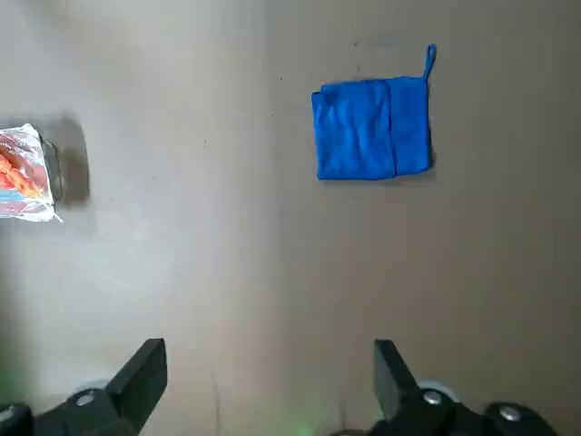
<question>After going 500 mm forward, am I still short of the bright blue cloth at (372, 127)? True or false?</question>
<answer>false</answer>
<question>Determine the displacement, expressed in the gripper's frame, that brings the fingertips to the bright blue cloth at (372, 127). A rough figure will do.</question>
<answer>right by 13 cm, up by 15 cm and forward by 40 cm</answer>
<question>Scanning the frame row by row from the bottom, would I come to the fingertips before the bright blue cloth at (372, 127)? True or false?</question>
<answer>true</answer>
